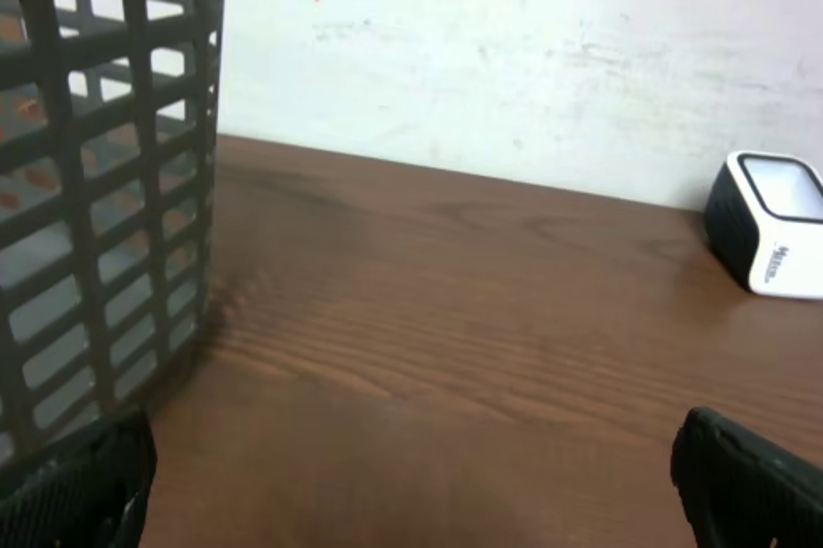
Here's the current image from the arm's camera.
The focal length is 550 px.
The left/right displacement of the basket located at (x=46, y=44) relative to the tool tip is ten centimetres left.
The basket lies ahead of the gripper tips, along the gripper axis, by nine centimetres.
